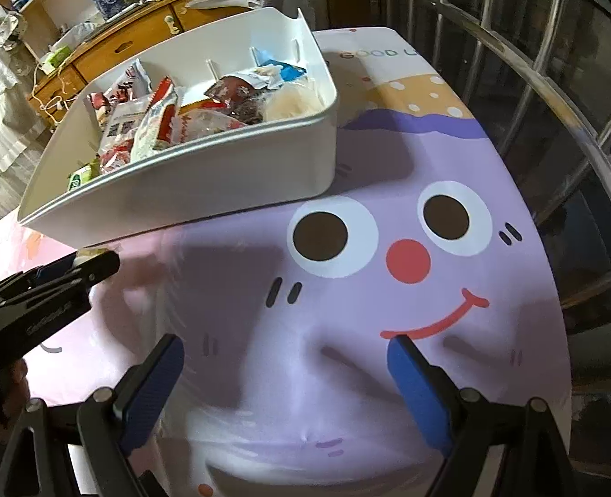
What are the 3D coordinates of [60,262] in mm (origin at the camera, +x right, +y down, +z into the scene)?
(-210, 10, 168)

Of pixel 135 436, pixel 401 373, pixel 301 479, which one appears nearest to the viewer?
pixel 135 436

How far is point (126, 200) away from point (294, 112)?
144mm

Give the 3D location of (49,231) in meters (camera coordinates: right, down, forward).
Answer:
(-0.246, -0.020, 0.181)

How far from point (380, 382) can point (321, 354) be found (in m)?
0.04

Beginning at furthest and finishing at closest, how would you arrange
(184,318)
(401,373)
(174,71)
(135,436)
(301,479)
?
(174,71)
(184,318)
(301,479)
(401,373)
(135,436)

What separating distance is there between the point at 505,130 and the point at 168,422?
515 mm

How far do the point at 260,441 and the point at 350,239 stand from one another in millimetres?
155

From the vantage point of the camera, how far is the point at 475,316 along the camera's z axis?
0.536 feet

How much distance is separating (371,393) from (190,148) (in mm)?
184

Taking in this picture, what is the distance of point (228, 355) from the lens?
0.18 m

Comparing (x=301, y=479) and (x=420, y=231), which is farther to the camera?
(x=420, y=231)

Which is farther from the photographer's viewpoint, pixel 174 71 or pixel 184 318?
pixel 174 71

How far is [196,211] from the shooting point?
20.8 centimetres

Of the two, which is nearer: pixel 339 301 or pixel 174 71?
pixel 339 301

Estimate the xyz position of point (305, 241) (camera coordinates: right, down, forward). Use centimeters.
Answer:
(0.0, -0.5, 20.3)

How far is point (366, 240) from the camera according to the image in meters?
0.20

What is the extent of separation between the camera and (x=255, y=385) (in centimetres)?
16.5

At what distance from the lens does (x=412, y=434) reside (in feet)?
0.46

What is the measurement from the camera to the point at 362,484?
0.422ft

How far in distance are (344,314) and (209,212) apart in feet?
0.43

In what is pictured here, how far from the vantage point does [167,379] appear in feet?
0.29

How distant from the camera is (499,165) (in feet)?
0.69
